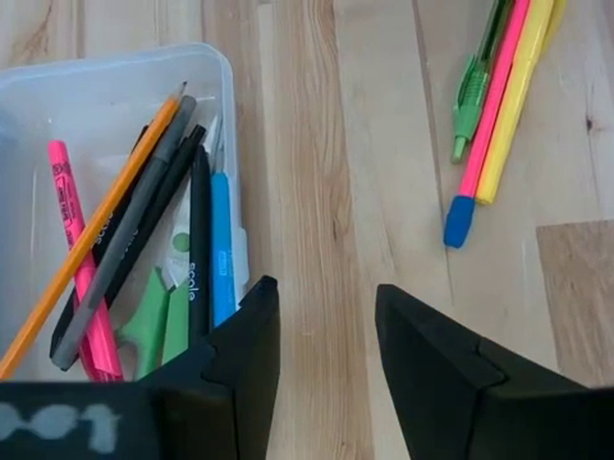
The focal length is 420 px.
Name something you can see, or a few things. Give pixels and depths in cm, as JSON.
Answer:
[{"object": "supply box", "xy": [17, 92], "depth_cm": 21.5}]

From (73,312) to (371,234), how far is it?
0.155 meters

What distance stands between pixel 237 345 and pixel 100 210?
162 mm

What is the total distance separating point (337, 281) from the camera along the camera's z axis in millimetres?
211

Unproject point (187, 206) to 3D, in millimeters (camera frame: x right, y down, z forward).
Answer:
(-63, -12, 217)

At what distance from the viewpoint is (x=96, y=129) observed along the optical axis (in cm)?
23.7

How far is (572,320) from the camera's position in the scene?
195 mm

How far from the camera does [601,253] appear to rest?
0.654 ft

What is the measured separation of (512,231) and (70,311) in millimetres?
223

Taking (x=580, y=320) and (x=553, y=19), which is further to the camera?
(x=553, y=19)

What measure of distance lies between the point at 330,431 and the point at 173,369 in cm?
15.8

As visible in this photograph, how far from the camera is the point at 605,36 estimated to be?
218 millimetres

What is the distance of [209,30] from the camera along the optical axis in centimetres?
24.6

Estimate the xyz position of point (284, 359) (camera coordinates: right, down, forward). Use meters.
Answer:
(-0.011, 0.065, 0.206)

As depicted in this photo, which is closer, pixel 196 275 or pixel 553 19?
pixel 196 275

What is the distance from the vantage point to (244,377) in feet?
0.206

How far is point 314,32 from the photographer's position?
0.238m
